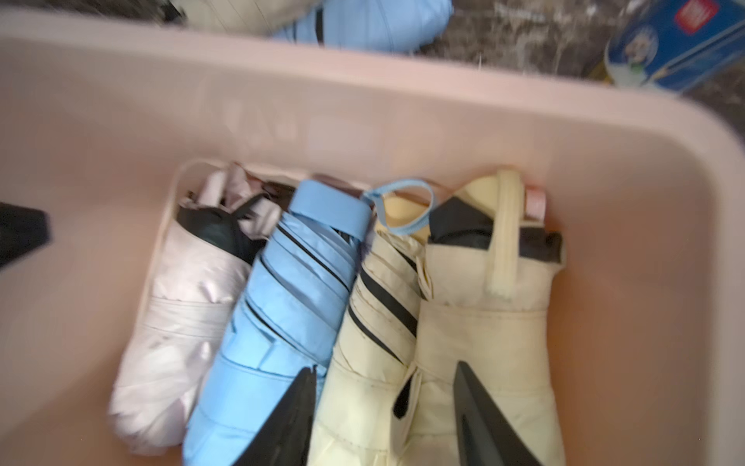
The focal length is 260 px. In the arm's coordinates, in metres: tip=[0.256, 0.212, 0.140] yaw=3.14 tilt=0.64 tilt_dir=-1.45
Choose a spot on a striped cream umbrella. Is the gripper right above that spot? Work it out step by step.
Striped cream umbrella: at (379, 307)
Spot straight below the gripper: (387, 352)
Error right in the picture ≈ -0.005 m
Error up in the picture ≈ 0.021 m
Picture right, in the arm's axes = (cos(yaw), sin(yaw)) = (cos(3.14), sin(3.14)) = (-1.000, 0.002)
Picture up, in the arm's axes = (-sin(yaw), cos(yaw)) = (-0.002, -1.000)
Move = error right × picture right + error up × picture up = -0.005 × (-1.000, 0.002) + 0.021 × (-0.002, -1.000) = (0.005, -0.021) m
Target = tip + move = (0.256, 0.212) + (0.005, -0.021) = (0.261, 0.191) m
Length of the move = √(0.005² + (-0.021)²) = 0.022 m
Lined up (within 0.02 m)? 0.022 ≥ 0.02, so no
